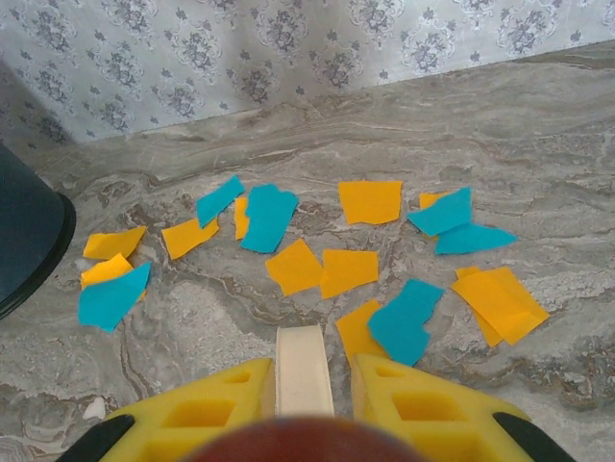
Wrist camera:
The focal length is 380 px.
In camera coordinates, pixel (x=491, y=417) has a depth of 6.1cm.
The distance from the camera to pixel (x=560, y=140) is 37.8cm.
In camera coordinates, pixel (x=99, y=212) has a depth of 48.8cm.
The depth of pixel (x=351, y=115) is 48.5cm.
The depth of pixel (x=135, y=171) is 52.4cm.
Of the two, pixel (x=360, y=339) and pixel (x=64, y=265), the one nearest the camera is pixel (x=360, y=339).
